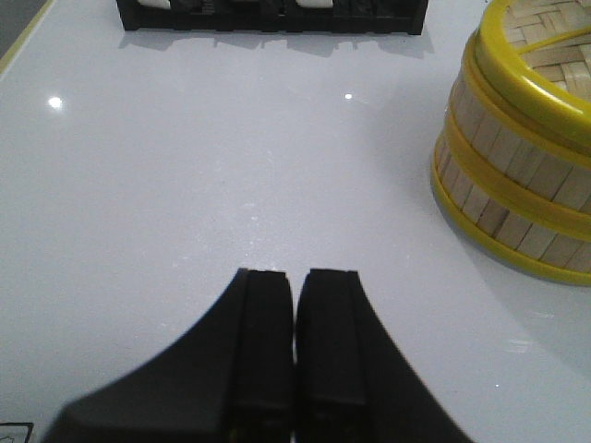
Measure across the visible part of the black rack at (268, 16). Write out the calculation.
True size ≈ 39.9 cm
Edge pixels: (121, 17), (424, 17)
Size in the image = 424 − 121 = 303 px
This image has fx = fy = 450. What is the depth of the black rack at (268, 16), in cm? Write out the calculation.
Distance from the camera = focal length × true size ÷ size in the image = 450 × 39.9 ÷ 303 = 59.3 cm
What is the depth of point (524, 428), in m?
0.292
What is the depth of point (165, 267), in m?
0.367
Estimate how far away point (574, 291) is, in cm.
36.0
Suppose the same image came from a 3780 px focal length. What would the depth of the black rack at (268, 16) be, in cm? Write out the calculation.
Distance from the camera = focal length × true size ÷ size in the image = 3780 × 39.9 ÷ 303 = 497.8 cm
